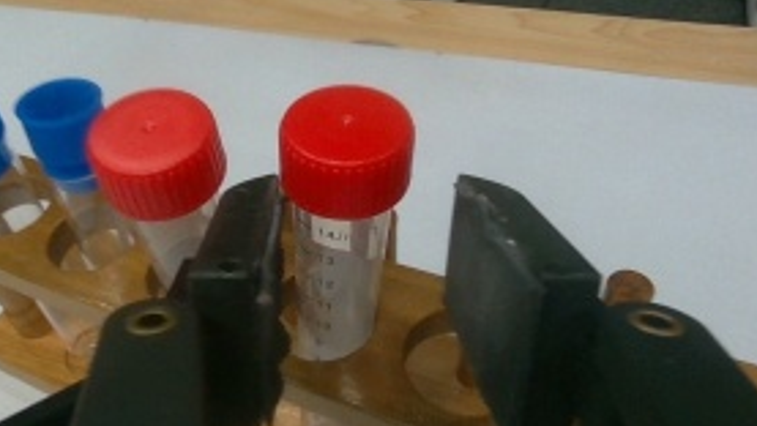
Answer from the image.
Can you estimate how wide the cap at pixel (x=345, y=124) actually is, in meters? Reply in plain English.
The cap at pixel (x=345, y=124) is roughly 0.018 m across.
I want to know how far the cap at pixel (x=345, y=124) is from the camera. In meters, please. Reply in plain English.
Seen from the camera, the cap at pixel (x=345, y=124) lies at a depth of 0.080 m.
